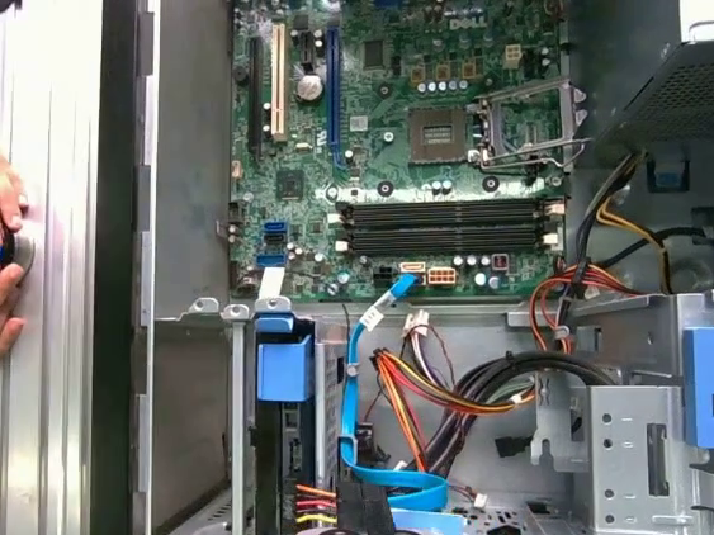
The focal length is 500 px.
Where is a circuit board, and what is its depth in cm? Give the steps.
Pixel: (381, 165)
Edges: (233, 150), (563, 150)
Apparent size = 563 - 233 = 330 px
Physical size ~ 23.9 cm
Depth = focal length * physical size / apparent size = 500 * 23.9 / 330 = 36.2 cm
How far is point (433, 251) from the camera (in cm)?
35.5
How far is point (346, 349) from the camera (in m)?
0.319
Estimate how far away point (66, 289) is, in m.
0.430
